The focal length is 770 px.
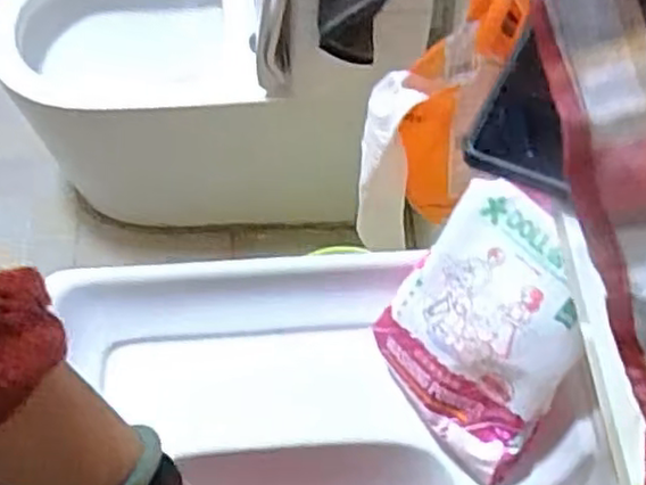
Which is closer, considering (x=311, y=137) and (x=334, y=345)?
(x=334, y=345)

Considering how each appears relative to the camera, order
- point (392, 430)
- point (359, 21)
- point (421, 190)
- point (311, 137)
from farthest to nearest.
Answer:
point (311, 137) → point (359, 21) → point (421, 190) → point (392, 430)

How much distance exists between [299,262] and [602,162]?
0.497 metres

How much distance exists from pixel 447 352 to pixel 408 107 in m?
0.301

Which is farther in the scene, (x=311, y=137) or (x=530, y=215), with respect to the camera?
(x=311, y=137)

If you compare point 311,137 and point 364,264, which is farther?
point 311,137

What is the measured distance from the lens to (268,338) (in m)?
0.699

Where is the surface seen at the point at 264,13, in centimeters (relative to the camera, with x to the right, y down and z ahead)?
(-8.2, -32.4, 109.1)

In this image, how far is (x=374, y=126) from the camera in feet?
2.728

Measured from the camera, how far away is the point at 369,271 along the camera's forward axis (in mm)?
694

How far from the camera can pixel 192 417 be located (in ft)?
2.187

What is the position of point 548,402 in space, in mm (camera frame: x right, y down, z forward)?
(174, 123, 584)

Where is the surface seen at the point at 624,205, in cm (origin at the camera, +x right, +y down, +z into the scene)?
(8.5, -1.0, 21.4)

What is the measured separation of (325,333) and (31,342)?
0.372 m

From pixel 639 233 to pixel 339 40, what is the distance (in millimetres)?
881

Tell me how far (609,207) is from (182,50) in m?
1.246

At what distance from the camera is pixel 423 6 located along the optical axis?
1.041 metres

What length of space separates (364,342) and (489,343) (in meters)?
0.148

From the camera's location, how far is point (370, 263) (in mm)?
695

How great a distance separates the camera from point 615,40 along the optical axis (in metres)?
0.203

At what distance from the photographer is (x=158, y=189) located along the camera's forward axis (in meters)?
1.426

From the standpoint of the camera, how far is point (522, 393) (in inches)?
23.03

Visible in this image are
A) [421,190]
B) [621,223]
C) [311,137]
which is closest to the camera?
[621,223]
